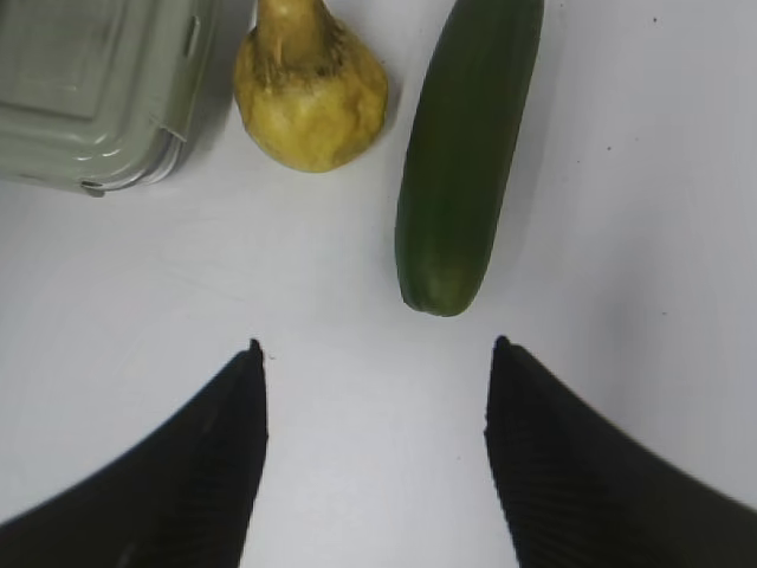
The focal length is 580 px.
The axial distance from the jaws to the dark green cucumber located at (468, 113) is 15 cm.
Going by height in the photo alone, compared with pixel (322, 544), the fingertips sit higher.
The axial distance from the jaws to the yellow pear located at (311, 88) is 14 cm.
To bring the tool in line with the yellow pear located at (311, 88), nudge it left.
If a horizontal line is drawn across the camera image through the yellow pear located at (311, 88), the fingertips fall below it.
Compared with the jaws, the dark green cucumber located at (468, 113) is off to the right.
